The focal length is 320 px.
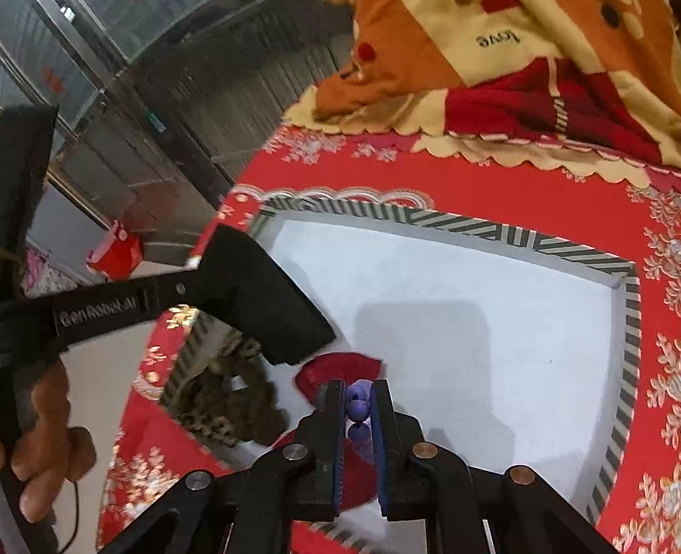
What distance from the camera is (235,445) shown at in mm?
220

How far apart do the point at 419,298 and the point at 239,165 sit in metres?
1.008

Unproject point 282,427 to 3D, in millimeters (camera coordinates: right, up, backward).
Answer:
(-43, -107, -206)

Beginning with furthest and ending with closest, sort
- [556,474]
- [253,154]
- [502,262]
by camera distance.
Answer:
[253,154], [502,262], [556,474]

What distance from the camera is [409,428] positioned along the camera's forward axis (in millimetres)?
86

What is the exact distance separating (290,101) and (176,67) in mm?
381

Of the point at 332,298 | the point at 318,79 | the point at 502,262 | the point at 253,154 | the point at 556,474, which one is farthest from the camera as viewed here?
the point at 253,154

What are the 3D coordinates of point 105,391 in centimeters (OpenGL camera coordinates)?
(-154.7, -69.1, -153.4)

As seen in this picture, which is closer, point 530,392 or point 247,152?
point 530,392

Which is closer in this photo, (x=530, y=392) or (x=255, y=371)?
(x=530, y=392)

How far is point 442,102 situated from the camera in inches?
12.38

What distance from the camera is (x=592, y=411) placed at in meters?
0.143

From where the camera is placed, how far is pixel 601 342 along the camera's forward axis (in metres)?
0.163

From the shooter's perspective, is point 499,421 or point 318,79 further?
point 318,79

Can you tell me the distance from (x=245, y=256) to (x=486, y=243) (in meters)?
0.174

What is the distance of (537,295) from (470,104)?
0.235m

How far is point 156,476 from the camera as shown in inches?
9.07

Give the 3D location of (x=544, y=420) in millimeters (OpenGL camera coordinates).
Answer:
(131, -89, -155)

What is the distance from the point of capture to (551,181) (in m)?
0.250

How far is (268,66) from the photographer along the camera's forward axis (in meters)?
0.633

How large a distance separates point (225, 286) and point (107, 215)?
258.9 centimetres

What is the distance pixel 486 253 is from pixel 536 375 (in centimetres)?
10.2

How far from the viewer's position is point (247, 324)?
0.613 feet
